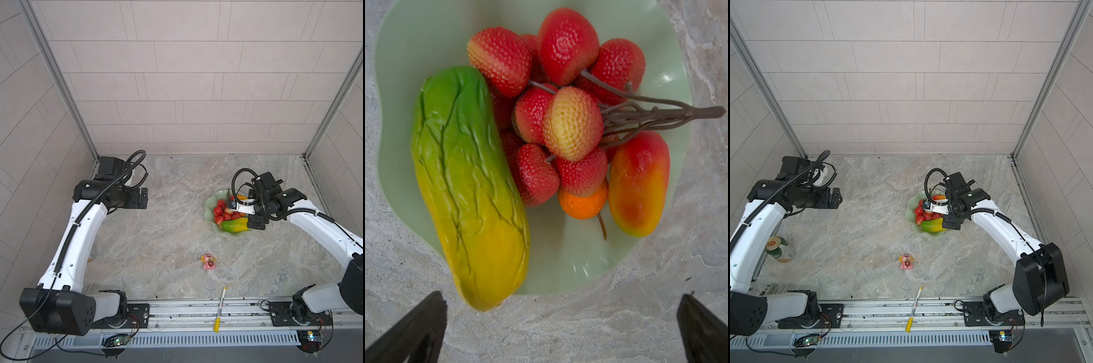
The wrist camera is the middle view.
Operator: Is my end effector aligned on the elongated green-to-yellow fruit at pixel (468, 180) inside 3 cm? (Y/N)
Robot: N
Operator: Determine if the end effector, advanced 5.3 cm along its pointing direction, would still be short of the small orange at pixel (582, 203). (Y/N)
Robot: Y
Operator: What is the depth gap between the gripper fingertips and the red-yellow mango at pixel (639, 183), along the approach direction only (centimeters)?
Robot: 7.9 cm
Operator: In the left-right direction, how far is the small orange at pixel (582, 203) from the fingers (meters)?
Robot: 0.016 m to the right
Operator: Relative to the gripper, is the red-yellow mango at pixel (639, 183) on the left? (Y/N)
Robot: N
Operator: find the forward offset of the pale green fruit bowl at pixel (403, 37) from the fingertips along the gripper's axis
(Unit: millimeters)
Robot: 72 mm
